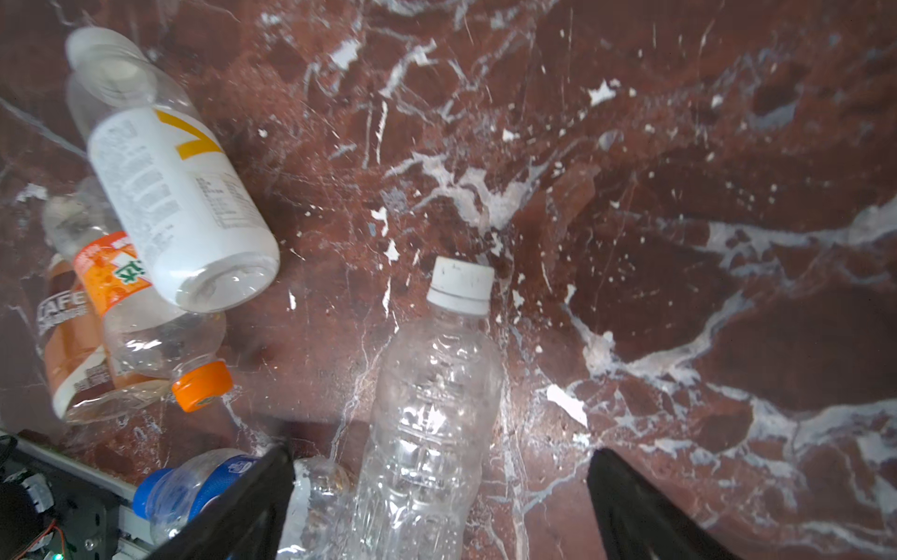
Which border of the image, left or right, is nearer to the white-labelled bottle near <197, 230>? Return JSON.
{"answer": "left"}
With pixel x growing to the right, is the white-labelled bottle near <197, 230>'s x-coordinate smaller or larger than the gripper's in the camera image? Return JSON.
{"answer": "smaller"}
